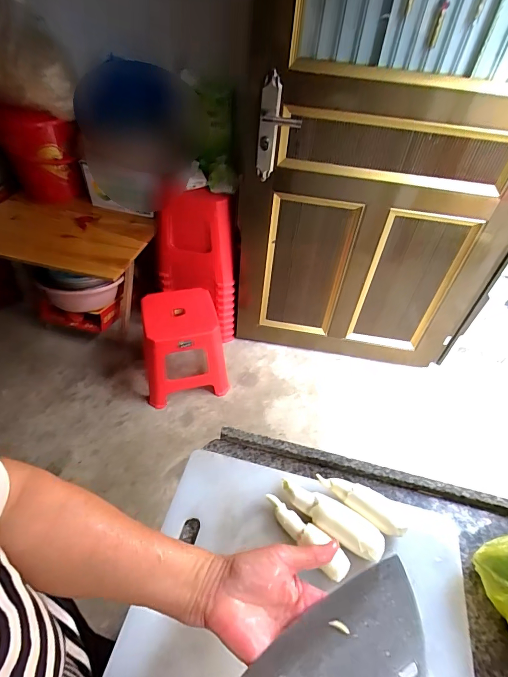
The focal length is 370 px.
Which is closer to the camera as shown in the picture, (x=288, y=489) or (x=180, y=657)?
(x=180, y=657)

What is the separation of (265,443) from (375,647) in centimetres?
28.3

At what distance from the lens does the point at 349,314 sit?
1.648 metres

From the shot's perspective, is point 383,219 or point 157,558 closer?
point 157,558

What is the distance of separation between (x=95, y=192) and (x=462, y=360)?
1997 mm

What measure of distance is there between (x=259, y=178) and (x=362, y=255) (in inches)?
20.20

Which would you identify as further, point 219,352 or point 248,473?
point 219,352

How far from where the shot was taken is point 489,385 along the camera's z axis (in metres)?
1.998

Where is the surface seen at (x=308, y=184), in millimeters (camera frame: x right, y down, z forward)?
(182, -517, 1250)

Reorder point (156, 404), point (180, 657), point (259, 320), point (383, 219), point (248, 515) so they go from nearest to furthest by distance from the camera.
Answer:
point (180, 657) < point (248, 515) < point (383, 219) < point (156, 404) < point (259, 320)

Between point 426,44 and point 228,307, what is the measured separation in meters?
1.092

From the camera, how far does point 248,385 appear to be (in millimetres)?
1651

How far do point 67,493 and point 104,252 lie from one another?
1.250m

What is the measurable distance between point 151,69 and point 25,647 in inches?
61.71

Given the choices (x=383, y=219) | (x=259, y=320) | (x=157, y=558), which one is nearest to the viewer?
(x=157, y=558)

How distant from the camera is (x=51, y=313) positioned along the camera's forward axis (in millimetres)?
1849

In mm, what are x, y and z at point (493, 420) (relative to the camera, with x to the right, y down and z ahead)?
(1302, 448, 2030)

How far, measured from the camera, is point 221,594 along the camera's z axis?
322 mm

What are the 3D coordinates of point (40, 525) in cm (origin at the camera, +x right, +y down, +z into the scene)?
(-16.7, 14.6, 29.1)

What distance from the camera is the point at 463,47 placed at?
927 millimetres

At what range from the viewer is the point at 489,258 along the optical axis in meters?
1.333

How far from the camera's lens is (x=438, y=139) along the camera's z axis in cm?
107.9

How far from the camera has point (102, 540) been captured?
0.308 metres
